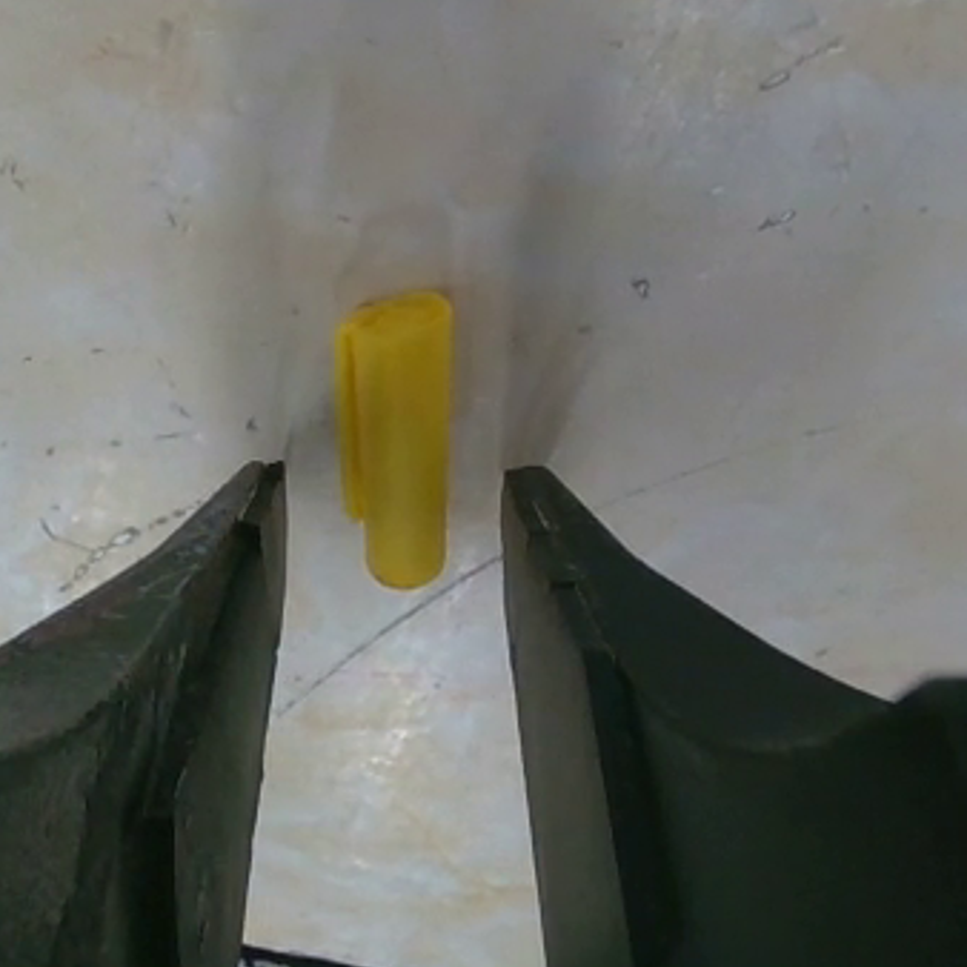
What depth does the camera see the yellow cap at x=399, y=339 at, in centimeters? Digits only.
13

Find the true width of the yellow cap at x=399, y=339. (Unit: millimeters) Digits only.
14

